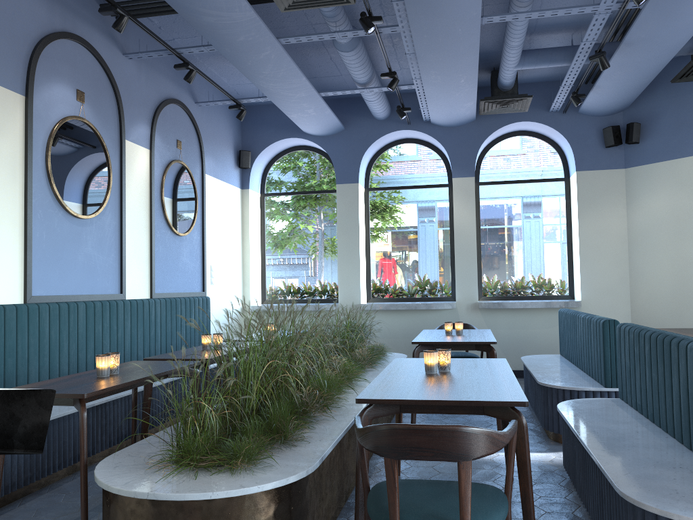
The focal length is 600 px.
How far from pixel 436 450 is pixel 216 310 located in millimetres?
6182

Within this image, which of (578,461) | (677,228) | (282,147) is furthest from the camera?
(282,147)

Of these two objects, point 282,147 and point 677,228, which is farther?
point 282,147

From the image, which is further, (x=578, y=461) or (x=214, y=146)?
(x=214, y=146)

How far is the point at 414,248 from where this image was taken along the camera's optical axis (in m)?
8.70

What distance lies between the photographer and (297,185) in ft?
29.8

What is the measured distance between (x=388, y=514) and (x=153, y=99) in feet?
17.8

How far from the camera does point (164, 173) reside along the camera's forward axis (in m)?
6.44

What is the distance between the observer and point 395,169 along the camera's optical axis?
8.80 m

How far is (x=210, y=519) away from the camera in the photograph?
224cm

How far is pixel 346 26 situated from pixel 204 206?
2965 millimetres

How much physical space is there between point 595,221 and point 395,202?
273 cm

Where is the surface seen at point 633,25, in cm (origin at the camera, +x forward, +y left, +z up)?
(525, -251, 205)

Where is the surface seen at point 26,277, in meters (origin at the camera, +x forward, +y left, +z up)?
(4.38, 2.33, -0.13)

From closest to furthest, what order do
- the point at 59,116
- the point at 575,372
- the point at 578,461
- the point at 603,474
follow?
1. the point at 603,474
2. the point at 578,461
3. the point at 59,116
4. the point at 575,372

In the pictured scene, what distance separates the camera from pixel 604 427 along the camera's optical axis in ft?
10.5

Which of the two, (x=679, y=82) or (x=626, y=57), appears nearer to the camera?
(x=626, y=57)

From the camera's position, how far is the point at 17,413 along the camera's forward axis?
0.75 metres

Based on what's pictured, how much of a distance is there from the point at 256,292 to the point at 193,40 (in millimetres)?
3766

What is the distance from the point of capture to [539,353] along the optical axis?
25.7ft

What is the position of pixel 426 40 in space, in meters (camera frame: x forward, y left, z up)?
(5.35, -0.71, 1.95)

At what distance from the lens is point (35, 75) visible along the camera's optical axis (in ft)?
15.0

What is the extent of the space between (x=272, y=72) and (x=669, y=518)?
518cm
